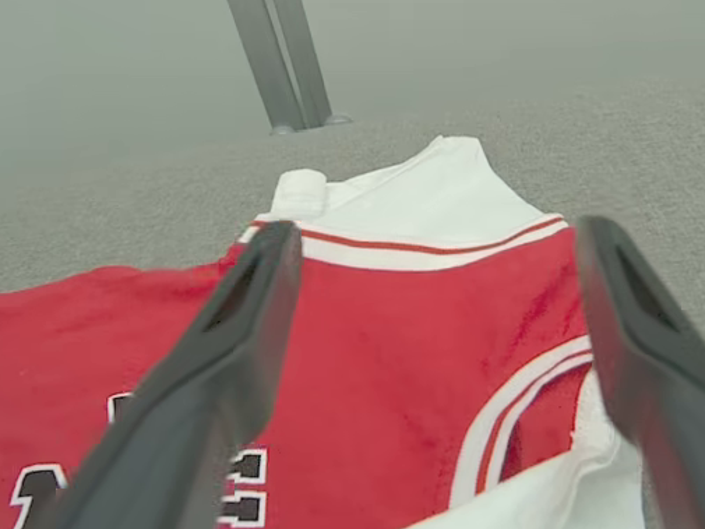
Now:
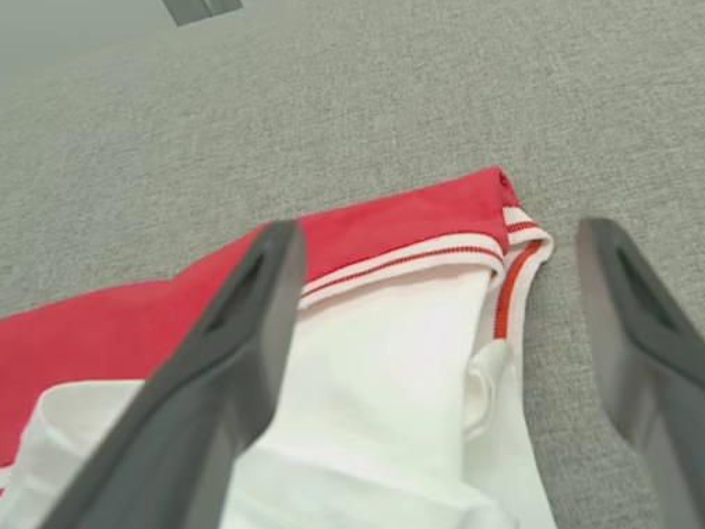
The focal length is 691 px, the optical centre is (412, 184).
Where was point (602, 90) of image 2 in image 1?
[695, 239]
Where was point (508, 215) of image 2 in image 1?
hidden
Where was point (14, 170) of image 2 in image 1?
[166, 241]
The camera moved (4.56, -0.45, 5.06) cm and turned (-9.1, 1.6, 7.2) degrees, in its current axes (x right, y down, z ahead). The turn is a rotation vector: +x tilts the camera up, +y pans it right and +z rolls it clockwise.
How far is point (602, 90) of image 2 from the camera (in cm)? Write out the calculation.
Match in image 1: (695, 239)
Lens distortion: small
Without the rotation = (695, 239) rotated by (9.1, -1.6, -7.2) degrees = (672, 95)
Parallax in x = 672 - 602 = 70 px
Pixels from centre = 672 - 412 = 260 px
Depth = (focal length * move right - pixels from centre * move ahead) / parallax = (691 * 4.56 - 260 * 5.06) / 70 = (3150.96 - 1315.6) / 70 = 1835.36 / 70 = 26.2 cm
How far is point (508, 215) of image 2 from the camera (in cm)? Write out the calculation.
Match in image 1: hidden, so can't triangulate
Depth by eye: about 21.6 cm
